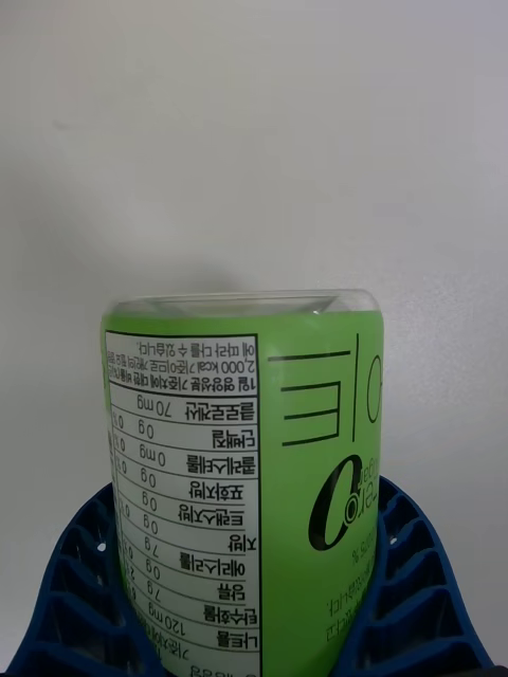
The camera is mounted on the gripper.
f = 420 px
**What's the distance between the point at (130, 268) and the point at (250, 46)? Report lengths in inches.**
4.3 in

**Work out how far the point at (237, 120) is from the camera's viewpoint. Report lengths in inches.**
7.0 in

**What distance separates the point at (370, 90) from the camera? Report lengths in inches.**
7.0 in

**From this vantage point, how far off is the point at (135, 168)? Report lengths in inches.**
7.0 in

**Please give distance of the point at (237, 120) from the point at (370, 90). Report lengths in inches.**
2.3 in

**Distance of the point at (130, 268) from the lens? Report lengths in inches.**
7.0 in

